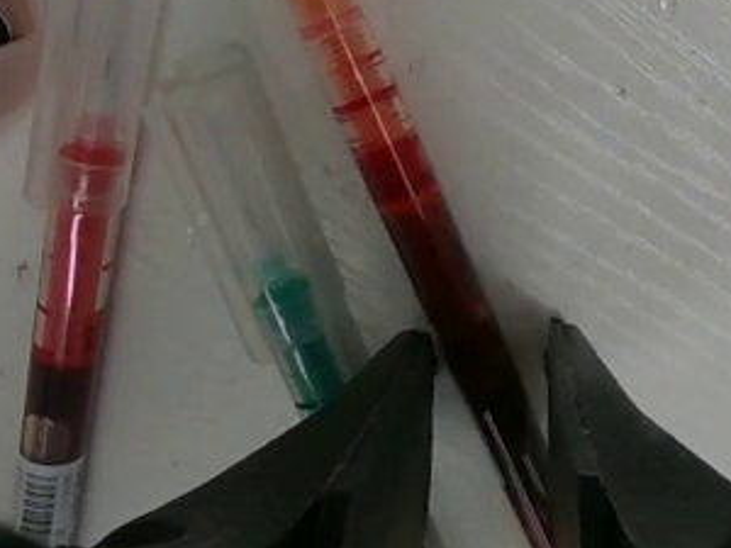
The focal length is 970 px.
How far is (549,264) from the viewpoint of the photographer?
0.474 ft

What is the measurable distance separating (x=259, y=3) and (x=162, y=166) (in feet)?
0.10

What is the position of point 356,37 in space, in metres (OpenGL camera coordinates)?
(-0.001, 0.033, -0.135)

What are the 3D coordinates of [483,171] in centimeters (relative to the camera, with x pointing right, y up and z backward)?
(1.7, 1.5, -14.1)

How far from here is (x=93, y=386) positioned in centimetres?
16.2

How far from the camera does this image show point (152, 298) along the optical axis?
15.8 cm

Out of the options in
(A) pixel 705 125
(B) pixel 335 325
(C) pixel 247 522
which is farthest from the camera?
(B) pixel 335 325

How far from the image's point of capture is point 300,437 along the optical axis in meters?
0.10

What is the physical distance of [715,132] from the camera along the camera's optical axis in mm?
133

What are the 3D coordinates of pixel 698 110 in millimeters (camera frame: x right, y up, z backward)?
(47, 23, -132)

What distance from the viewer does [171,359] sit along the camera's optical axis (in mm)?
161

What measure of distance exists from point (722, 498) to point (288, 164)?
0.09m

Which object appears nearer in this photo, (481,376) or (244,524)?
(244,524)

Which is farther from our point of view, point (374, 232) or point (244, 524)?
point (374, 232)

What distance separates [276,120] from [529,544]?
0.268ft

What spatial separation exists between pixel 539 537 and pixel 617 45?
82 mm

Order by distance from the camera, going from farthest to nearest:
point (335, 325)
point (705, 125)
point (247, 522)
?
point (335, 325) > point (705, 125) > point (247, 522)

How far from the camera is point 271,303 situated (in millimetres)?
150

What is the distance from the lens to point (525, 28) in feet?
0.43

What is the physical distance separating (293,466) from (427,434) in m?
0.06

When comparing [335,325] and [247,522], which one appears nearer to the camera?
[247,522]

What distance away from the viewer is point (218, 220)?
0.15 m

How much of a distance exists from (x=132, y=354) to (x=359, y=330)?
37 millimetres
